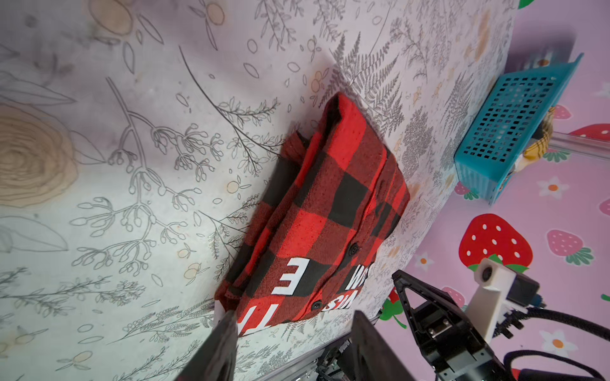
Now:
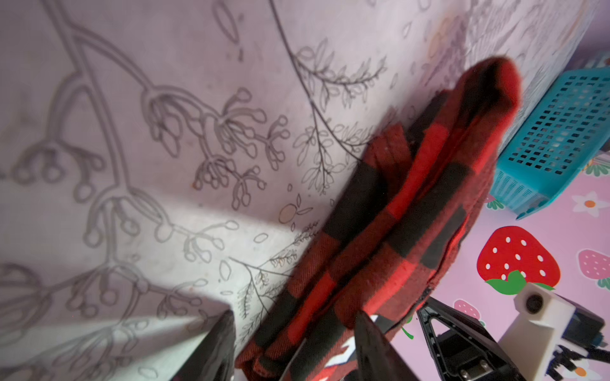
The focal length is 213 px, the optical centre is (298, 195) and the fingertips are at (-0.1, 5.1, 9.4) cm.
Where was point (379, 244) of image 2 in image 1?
[290, 203]
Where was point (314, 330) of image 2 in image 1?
[259, 263]
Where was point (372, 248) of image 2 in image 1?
[288, 206]
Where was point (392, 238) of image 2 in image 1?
[296, 198]
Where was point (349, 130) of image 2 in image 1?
[264, 137]
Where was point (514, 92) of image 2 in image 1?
[344, 111]
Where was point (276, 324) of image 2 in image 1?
[239, 266]
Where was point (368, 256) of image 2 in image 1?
[285, 211]
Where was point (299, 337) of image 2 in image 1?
[251, 269]
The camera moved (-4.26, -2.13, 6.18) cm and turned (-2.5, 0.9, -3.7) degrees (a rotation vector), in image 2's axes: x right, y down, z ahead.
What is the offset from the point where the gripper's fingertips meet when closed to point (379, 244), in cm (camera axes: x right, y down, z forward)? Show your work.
In image 1: (290, 203)
Lens distortion: small
Without the rotation = (290, 203) rotated by (2.5, -0.9, 3.7) degrees = (286, 193)
Disparity in x = 286 - 379 = -93 px
Pixels from centre = 286 - 298 = -12 px
Depth = (focal length · move right - pixels from centre · move ahead) / disparity = (213 · (-4.26) - (-12) · 6.18) / (-93) = (-907.38 - (-74.16)) / (-93) = -833.22 / (-93) = 9.0 cm
Right of the camera ≈ 3.4 cm
Down from the camera ≈ 1.9 cm
Offset = (right, down, depth) - fingertips = (3.4, 1.9, 9.0) - (-0.1, 5.1, 9.4) = (3.5, -3.2, -0.4) cm
If I closed now, would that point be between the fingertips? no
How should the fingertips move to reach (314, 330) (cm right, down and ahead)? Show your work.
In image 1: (259, 263)
Lens distortion: small
Without the rotation = (259, 263) rotated by (2.5, -0.9, 3.7) degrees = (252, 250)
Disparity in y = 250 - 330 = -80 px
Pixels from centre = 250 - 195 = 55 px
Depth = (focal length · move down - pixels from centre · move ahead) / disparity = (213 · (-2.13) - 55 · 6.18) / (-80) = (-453.69 - 339.9) / (-80) = -793.59 / (-80) = 9.9 cm
Right of the camera ≈ 0.7 cm
Down from the camera ≈ 5.9 cm
Offset = (right, down, depth) - fingertips = (0.7, 5.9, 9.9) - (-0.1, 5.1, 9.4) = (0.8, 0.8, 0.5) cm
If I closed now, would that point be between the fingertips? yes
